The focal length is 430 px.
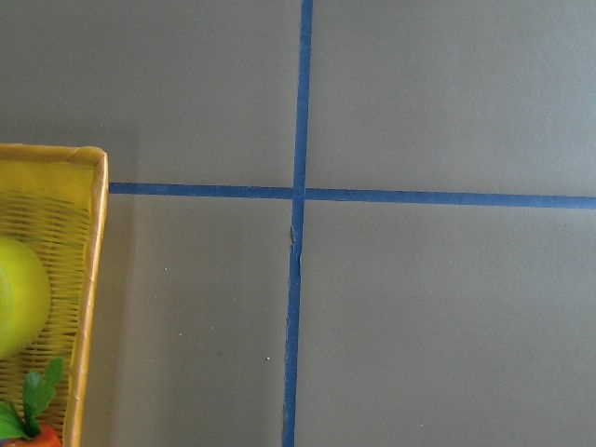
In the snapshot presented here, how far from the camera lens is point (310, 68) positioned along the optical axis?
1.267ft

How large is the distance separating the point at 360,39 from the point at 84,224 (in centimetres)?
29.4

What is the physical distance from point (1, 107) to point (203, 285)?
0.252 m

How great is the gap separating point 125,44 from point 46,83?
0.268ft

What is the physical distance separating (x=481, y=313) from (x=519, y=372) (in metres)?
0.057

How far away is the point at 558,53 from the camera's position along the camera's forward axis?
37.8 cm

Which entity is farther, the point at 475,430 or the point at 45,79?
the point at 45,79

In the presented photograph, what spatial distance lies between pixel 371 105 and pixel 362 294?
16.6 centimetres

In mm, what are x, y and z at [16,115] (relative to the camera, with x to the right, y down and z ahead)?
(-260, -98, 395)

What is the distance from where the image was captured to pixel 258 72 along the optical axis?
388 millimetres

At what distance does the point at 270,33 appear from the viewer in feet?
1.280

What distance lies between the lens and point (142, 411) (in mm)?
367

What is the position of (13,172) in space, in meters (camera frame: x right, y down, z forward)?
(-0.229, -0.040, 0.344)

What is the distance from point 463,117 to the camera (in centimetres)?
37.6

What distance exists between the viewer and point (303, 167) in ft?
1.244

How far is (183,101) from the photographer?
38.9cm

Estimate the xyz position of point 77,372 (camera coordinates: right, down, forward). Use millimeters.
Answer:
(-159, 109, 309)

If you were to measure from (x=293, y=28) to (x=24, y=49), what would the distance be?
0.252 meters

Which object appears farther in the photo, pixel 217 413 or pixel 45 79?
pixel 45 79

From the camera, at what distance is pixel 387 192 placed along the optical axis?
374mm

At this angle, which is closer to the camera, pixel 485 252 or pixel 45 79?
pixel 485 252
